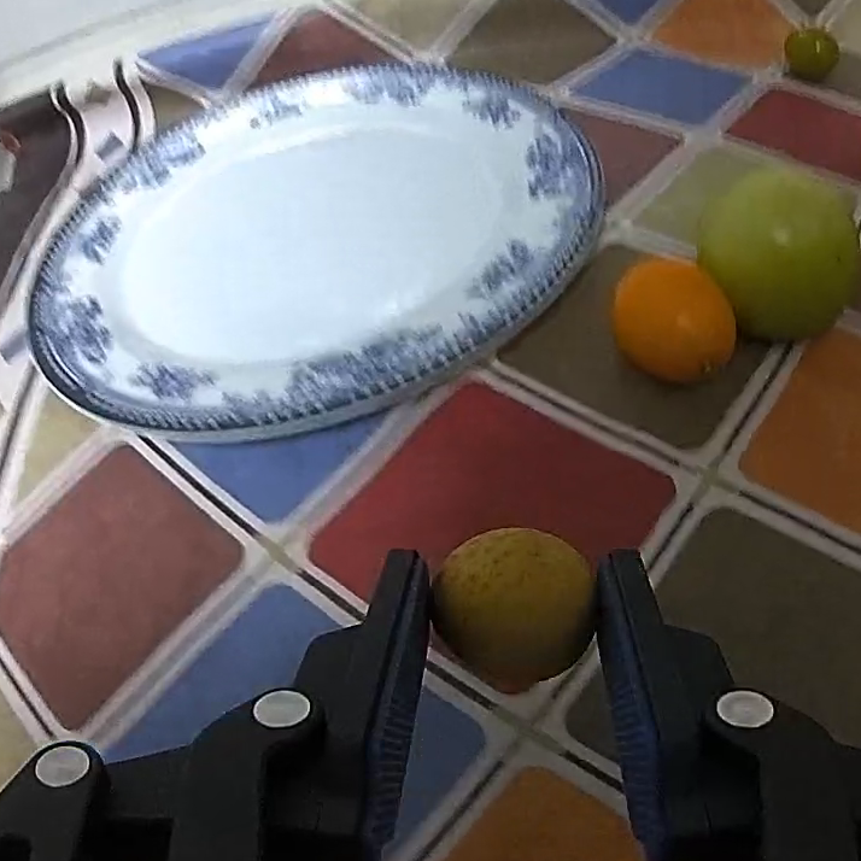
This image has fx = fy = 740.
Ignore everything else; how wide is the small tan fruit @ 516,589? Report lengths in metres.
A grasp on the small tan fruit @ 516,589 requires a jaw opening of about 0.026 m.
Depth reading at the orange @ 671,311? Report lengths in metres.
From the look of it, the orange @ 671,311 is 0.186 m from the camera.
I'd like to know the width of the orange @ 671,311. Report lengths in metres.
The orange @ 671,311 has a width of 0.033 m.
Quick one: the blue-rimmed plate @ 309,252 or the small tan fruit @ 516,589, which is farther out from the camera?
Ranking the small tan fruit @ 516,589 and the blue-rimmed plate @ 309,252 by depth, the farther comes out as the blue-rimmed plate.
